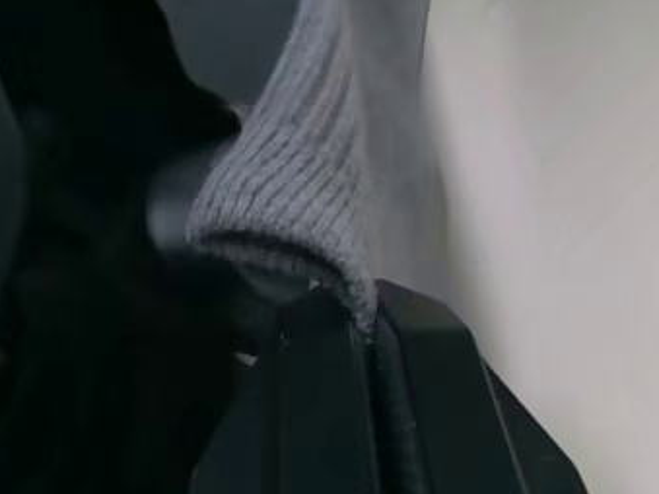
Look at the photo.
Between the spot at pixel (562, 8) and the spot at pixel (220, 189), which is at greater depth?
the spot at pixel (562, 8)
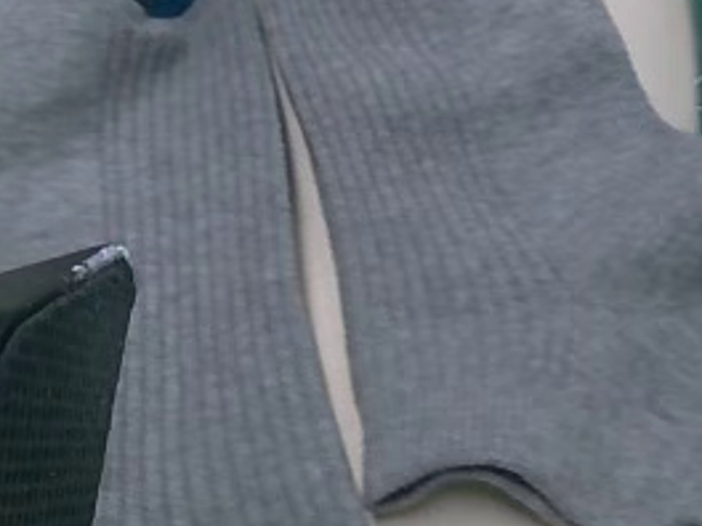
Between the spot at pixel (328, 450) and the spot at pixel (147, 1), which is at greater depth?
the spot at pixel (147, 1)
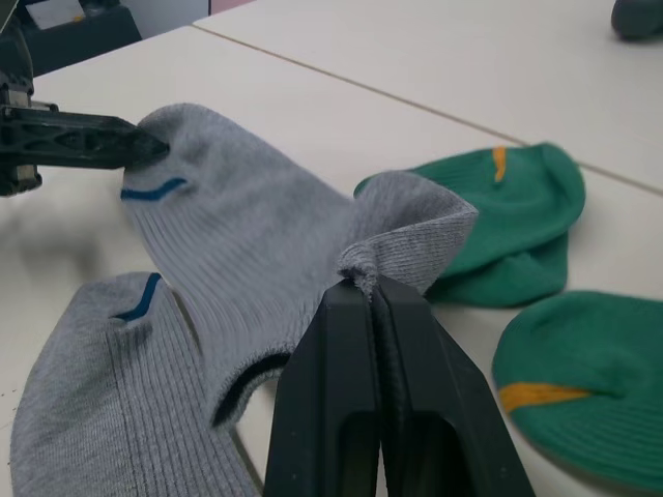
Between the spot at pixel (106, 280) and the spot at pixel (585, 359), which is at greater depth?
the spot at pixel (106, 280)
